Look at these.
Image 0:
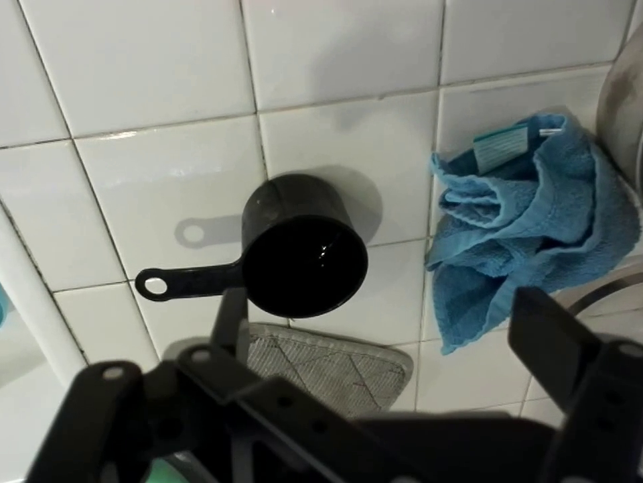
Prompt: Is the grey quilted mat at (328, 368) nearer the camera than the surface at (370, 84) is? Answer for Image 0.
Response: No.

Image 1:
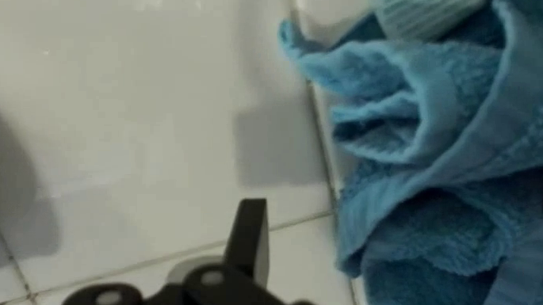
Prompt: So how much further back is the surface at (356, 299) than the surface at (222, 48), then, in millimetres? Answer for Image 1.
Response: The surface at (356, 299) is farther by 47mm.

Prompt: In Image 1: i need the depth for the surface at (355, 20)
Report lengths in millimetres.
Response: I'd say 182mm.

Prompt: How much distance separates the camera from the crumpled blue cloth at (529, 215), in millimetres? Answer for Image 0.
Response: Roughly 285mm from the viewpoint.

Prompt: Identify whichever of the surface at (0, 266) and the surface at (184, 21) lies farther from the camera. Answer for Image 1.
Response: Looks like the surface at (0, 266).

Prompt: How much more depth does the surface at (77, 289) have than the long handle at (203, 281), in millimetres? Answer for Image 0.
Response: The surface at (77, 289) is 66mm farther back.

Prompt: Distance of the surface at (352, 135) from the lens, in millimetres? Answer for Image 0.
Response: The surface at (352, 135) sits about 310mm away.

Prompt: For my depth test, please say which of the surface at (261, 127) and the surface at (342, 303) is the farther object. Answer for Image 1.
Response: The surface at (342, 303) sits farther back.

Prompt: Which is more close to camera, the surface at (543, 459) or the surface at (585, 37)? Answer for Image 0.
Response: That would be the surface at (543, 459).

